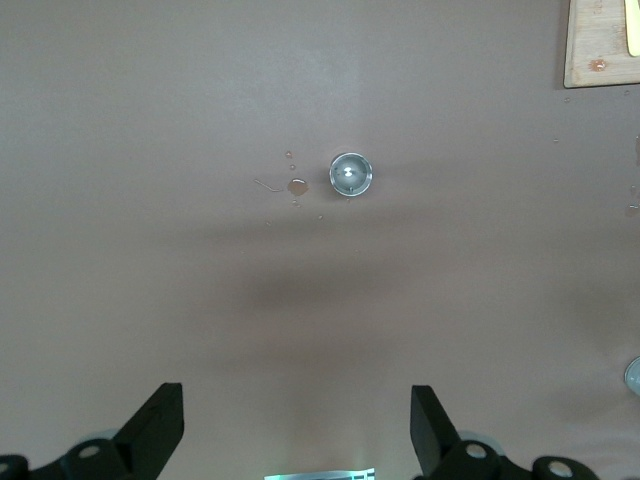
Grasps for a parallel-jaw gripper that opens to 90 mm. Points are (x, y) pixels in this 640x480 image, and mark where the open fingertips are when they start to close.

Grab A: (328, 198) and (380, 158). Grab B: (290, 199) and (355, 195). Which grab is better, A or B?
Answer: A

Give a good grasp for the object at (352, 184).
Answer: [[319, 180], [384, 173]]

